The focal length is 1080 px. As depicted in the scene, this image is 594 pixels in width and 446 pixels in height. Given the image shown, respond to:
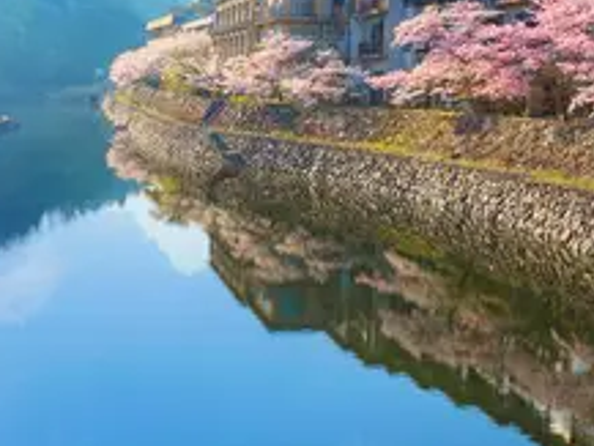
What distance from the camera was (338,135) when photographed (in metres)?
53.2

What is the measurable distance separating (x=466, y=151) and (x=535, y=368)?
2158 cm

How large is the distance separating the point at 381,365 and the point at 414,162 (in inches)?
864

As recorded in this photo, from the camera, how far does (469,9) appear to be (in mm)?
50028

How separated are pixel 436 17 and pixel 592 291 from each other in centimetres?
2566

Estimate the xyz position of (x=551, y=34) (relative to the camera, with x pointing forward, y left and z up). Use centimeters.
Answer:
(4019, -896, 672)

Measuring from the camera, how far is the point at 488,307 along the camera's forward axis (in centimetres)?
2685

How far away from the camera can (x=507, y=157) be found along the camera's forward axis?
132 feet

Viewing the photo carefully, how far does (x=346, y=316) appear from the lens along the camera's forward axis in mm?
26675

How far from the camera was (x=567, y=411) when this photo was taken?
64.0 feet

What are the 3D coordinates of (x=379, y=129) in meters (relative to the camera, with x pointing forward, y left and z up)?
(50.43, -3.65, 4.24)

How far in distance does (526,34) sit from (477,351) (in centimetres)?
2094

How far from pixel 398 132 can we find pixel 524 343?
26038 millimetres

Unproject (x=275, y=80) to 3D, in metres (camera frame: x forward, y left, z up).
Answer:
(64.52, 1.38, 8.39)

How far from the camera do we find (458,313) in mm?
26518

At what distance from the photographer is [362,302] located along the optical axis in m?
27.9

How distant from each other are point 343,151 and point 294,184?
2.88m

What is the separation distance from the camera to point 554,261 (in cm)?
3150
